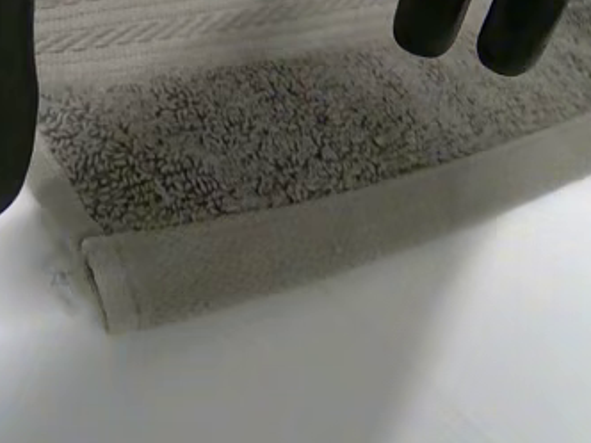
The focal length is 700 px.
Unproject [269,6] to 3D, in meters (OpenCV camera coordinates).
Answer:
(-0.008, -0.065, 0.206)

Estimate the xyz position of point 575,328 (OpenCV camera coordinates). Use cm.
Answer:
(6.7, 2.5, 17.5)

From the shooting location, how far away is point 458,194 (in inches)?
7.40

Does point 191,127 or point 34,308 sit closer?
point 34,308

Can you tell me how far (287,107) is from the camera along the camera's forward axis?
7.30 inches

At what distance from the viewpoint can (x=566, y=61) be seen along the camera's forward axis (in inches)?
9.43

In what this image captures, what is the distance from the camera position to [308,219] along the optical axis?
167 mm

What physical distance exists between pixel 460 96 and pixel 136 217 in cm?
10.9

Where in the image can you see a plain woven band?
(235, 27)

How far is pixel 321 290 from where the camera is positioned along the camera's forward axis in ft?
0.51

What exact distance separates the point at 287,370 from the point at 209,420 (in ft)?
0.06

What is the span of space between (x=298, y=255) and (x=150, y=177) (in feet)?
0.12

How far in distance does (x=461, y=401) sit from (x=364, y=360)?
0.02m

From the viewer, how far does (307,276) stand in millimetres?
157

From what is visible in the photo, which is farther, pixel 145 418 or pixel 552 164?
pixel 552 164

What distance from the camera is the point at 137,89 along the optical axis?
0.17m

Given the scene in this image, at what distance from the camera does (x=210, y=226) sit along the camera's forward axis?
15.6 cm

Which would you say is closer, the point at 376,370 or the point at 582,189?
the point at 376,370
